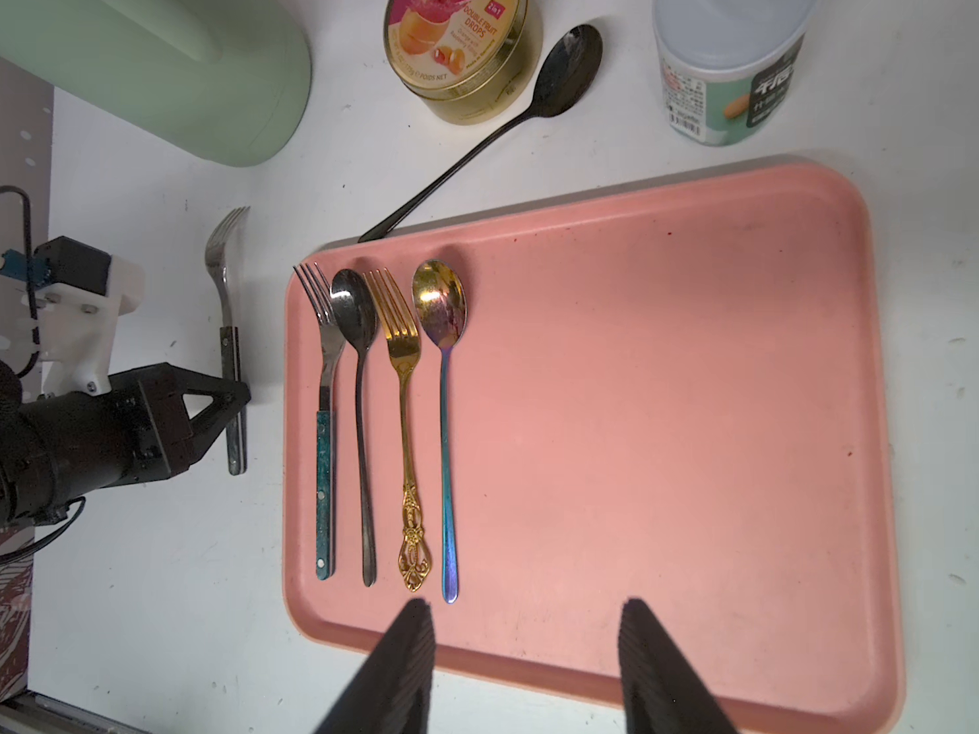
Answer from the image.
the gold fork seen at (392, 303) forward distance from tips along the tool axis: 0.235 metres
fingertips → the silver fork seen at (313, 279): 0.313 metres
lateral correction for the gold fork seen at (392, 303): left
